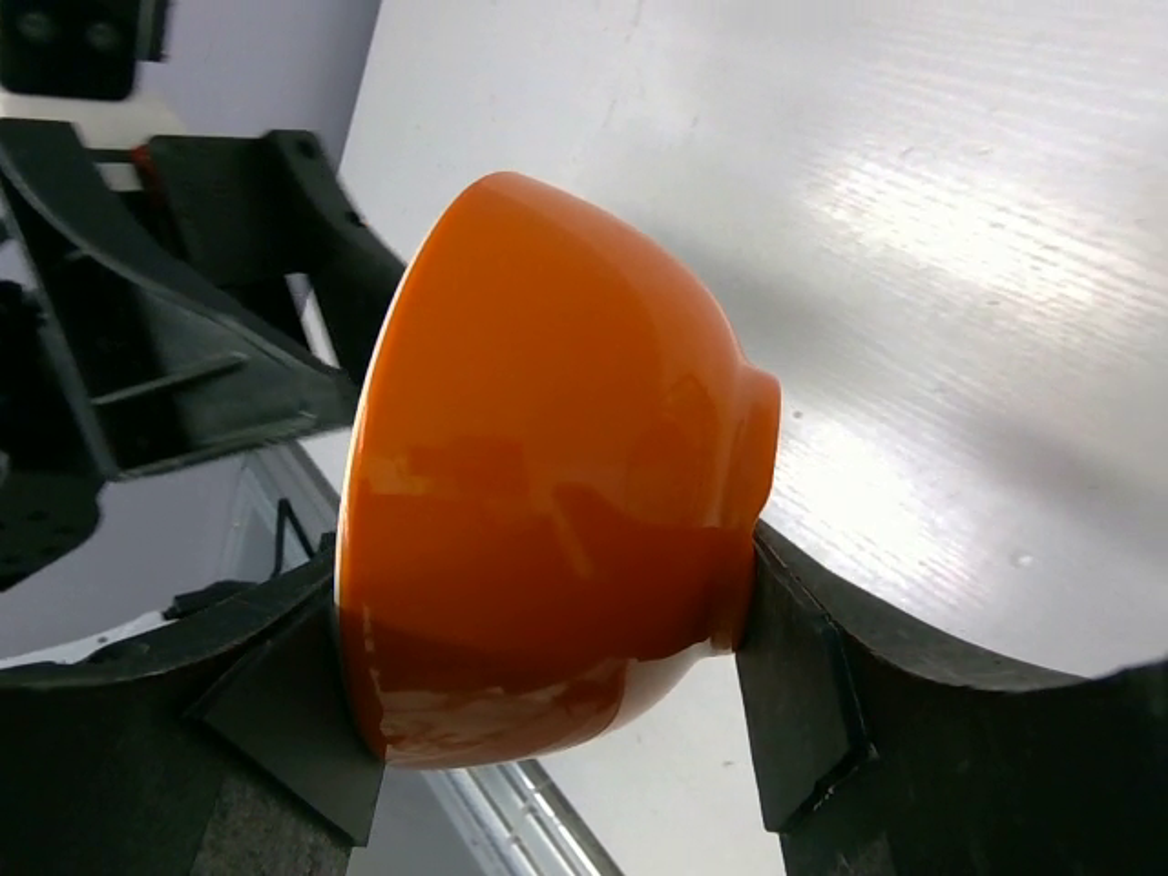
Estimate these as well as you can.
**Question:** What's the camera's distance to the orange bowl (millimeters)?
**Answer:** That's 99 mm.

**Question:** Length of the orange bowl (longest side) (millimeters)?
**Answer:** It comes to about 91 mm.

